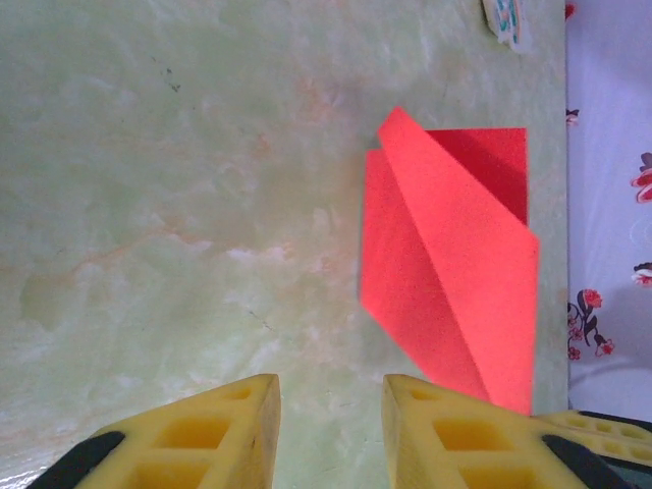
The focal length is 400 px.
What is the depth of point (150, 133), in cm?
16.9
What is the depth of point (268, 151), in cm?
21.3
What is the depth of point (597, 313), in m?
0.617
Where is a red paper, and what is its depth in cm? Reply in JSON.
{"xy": [451, 249], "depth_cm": 21.1}
